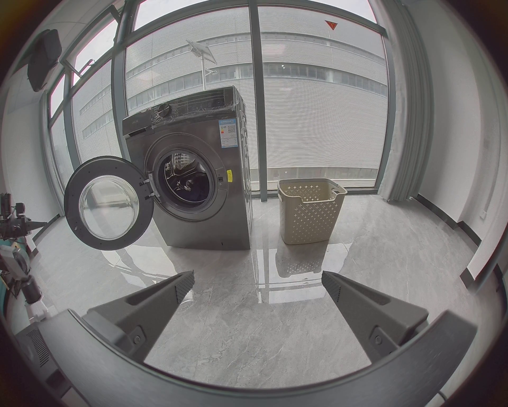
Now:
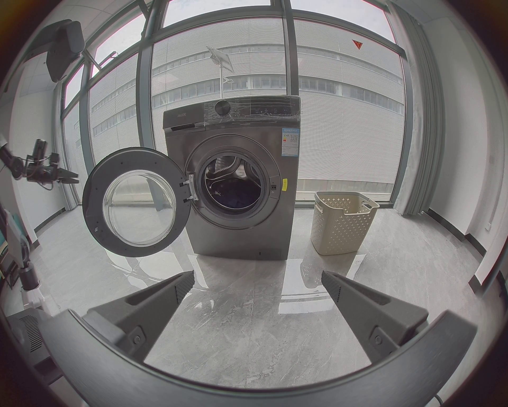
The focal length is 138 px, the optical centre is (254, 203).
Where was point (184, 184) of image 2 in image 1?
[144, 183]
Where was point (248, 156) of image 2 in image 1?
[192, 151]
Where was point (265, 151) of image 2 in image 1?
[206, 145]
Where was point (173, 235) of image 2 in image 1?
[141, 229]
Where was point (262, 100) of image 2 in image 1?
[197, 97]
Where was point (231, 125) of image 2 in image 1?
[174, 125]
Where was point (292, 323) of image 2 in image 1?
[245, 312]
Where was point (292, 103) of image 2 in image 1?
[225, 94]
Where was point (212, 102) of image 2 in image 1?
[157, 106]
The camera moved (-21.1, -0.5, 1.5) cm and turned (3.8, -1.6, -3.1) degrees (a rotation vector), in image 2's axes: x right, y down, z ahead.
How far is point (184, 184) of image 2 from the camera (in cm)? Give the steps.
In image 1: (144, 183)
Lens distortion: too large to triangulate
Depth ≈ 57.1 cm
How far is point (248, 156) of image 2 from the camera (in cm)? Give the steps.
In image 1: (192, 151)
Lens distortion: too large to triangulate
Depth ≈ 53.9 cm
